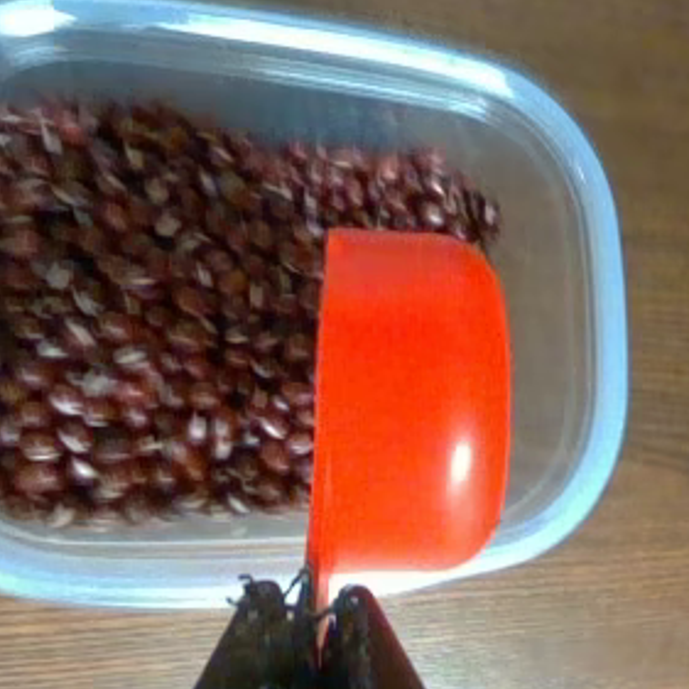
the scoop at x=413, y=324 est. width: 2.4 centimeters
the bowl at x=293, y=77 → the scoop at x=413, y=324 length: 9.9 centimeters
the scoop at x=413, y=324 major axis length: 4.4 centimeters
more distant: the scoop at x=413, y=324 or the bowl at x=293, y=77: The bowl
